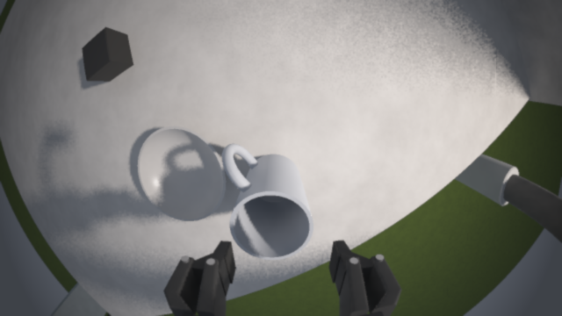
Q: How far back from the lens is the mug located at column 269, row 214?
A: 0.234 m
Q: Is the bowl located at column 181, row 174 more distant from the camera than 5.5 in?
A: Yes
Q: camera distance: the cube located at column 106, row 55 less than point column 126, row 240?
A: Yes
